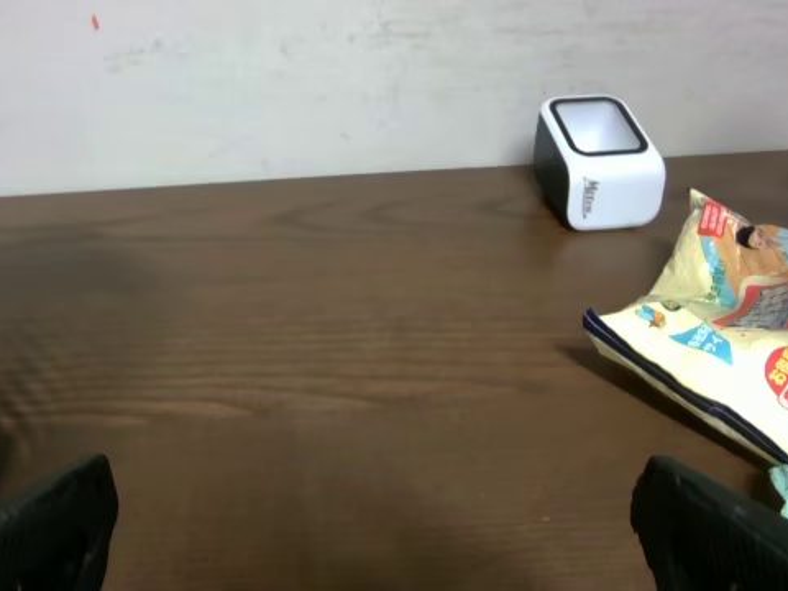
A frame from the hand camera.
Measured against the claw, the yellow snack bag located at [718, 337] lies right.
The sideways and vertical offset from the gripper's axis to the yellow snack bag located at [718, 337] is 205 millimetres right and 86 millimetres down.
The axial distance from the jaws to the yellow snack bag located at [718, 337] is 198 millimetres.
